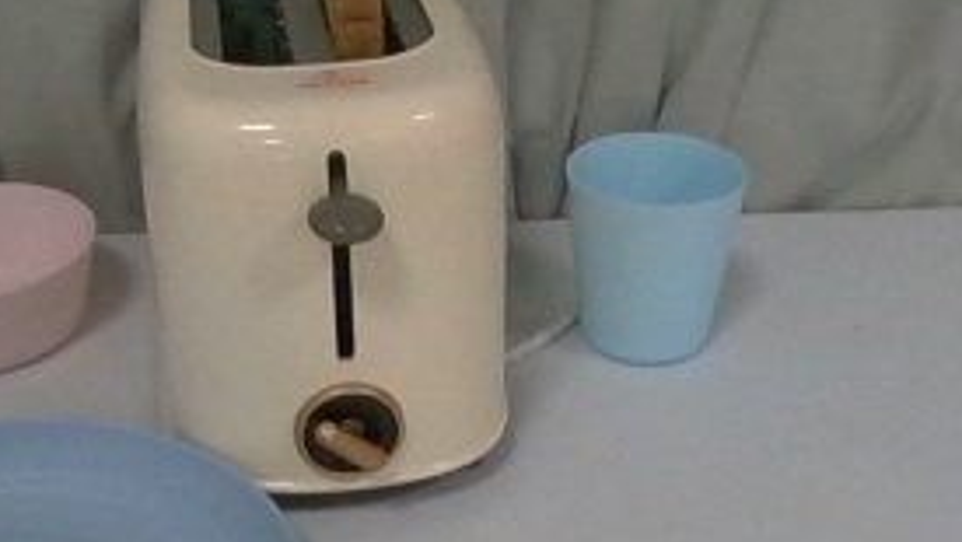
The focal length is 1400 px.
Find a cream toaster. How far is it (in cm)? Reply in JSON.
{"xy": [323, 190], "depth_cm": 46.4}
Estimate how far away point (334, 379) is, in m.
0.496
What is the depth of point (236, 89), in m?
0.474
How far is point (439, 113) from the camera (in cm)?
47.0
